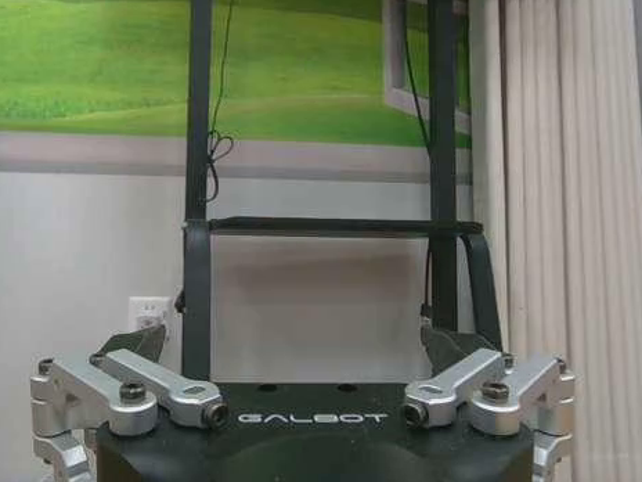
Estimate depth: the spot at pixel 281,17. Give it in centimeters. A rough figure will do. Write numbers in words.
one hundred nineteen centimetres
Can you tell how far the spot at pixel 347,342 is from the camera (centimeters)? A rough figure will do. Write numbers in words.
one hundred twenty-two centimetres
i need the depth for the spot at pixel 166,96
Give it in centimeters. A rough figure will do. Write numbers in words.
one hundred thirteen centimetres
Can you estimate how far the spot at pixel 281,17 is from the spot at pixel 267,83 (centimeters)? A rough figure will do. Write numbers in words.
sixteen centimetres
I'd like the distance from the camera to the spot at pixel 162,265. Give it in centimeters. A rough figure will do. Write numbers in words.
one hundred twelve centimetres
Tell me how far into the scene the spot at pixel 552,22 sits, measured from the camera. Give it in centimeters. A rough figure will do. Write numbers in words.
one hundred twenty centimetres
